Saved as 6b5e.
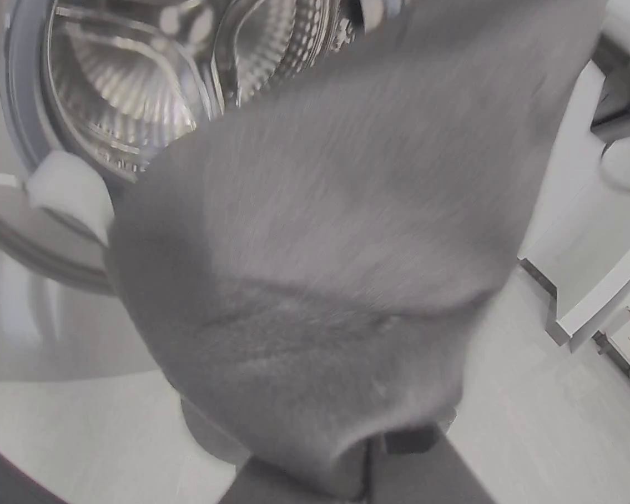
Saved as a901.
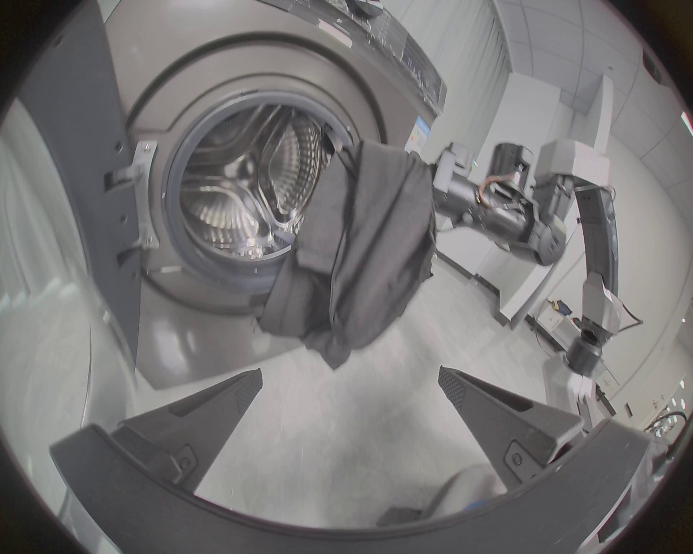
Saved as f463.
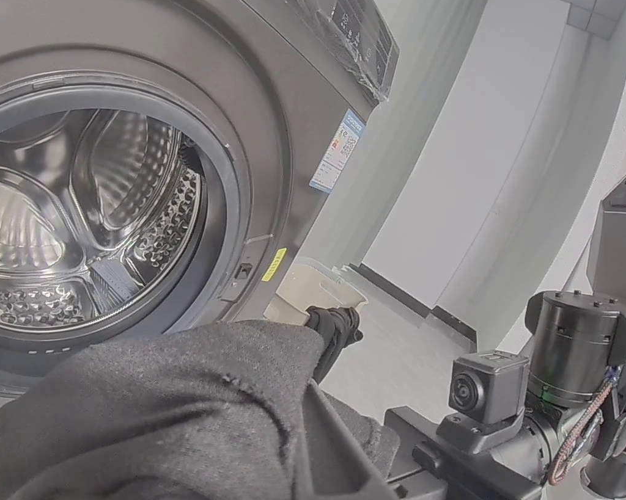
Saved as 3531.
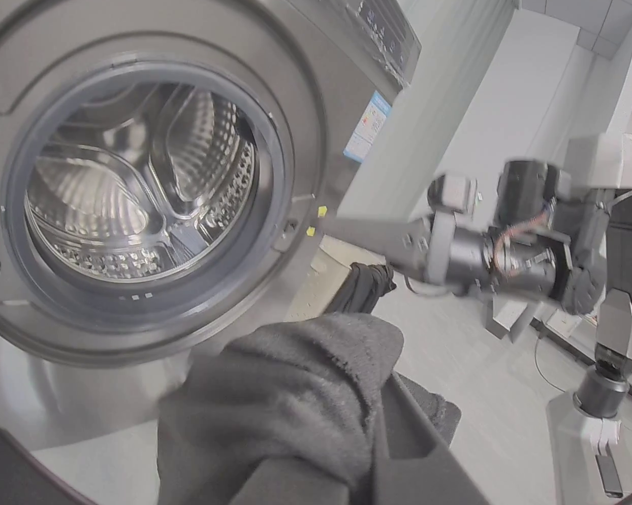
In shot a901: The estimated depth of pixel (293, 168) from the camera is 51.8 centimetres.
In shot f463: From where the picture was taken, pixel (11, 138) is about 29.8 centimetres away.
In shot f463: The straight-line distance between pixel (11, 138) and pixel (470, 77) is 291.3 centimetres.
